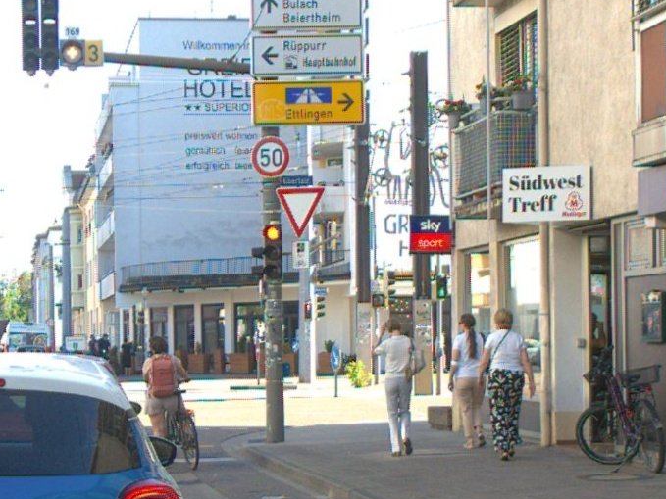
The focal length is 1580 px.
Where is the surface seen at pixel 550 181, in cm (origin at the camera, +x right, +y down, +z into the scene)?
(251, -73, 1887)

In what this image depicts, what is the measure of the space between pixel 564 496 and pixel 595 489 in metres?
0.73

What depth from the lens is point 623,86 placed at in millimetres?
17947

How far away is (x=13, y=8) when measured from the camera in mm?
23537

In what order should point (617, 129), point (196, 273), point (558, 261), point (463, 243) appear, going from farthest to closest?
point (196, 273) → point (463, 243) → point (558, 261) → point (617, 129)

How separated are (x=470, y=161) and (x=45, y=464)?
16.7 m

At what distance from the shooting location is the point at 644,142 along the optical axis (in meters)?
15.7

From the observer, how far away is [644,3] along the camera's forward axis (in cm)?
1586

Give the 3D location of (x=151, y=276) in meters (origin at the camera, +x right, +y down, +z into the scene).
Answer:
(-8.54, 1.20, 74.16)

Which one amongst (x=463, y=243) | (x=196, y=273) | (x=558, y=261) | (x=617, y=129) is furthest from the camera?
(x=196, y=273)

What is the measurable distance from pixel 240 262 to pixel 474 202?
54225mm

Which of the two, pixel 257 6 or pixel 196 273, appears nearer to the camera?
pixel 257 6

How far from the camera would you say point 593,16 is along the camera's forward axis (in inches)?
740

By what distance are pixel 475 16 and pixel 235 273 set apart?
5226cm

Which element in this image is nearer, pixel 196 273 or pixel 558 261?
pixel 558 261

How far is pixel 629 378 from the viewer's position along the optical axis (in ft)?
54.7

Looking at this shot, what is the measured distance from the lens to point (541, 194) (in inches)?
744

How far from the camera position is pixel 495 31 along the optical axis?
2245cm

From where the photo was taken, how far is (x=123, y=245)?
74246mm

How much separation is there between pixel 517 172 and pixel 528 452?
3245mm

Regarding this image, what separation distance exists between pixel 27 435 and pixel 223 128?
7014cm

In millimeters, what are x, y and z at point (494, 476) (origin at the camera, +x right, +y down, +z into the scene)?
(1644, 2217, 16368)

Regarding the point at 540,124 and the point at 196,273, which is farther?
the point at 196,273
